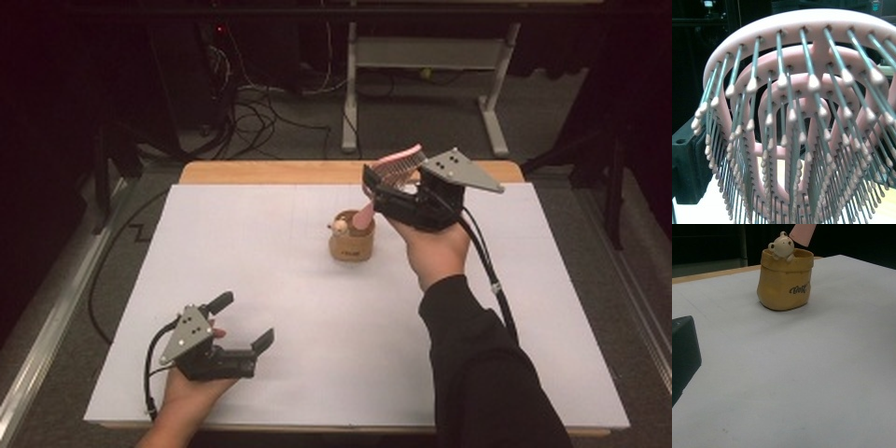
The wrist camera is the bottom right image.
narrower than 4.7 cm, the cup at (785, 280)?
Answer: No.
If I'm looking through this camera, how far away is the cup at (785, 280)? [cm] Number only.
Answer: 27.9
Quick one: depth of the pink handle at (802, 233)? [cm] Number only.
Answer: 25.6
